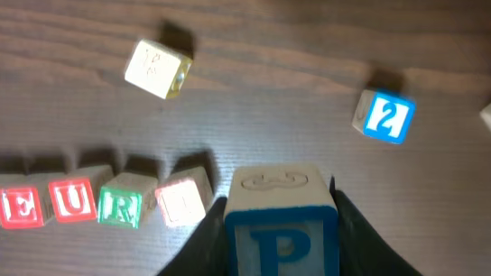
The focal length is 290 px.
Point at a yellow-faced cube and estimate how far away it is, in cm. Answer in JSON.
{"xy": [159, 67], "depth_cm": 19.2}
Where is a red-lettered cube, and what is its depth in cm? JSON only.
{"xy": [16, 199], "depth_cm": 20.6}
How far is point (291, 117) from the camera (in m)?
0.23
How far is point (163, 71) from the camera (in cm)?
19.2
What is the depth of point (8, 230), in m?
0.24
